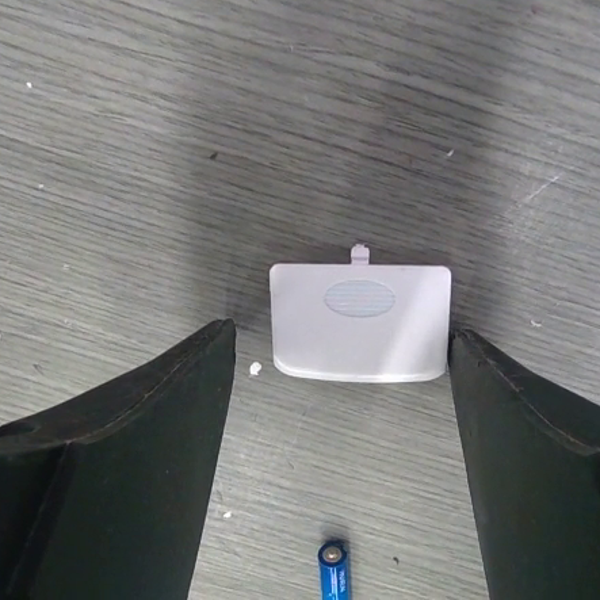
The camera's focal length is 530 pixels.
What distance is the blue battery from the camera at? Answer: 18.0cm, roughly.
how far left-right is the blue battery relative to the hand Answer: Something like 0.4cm left.
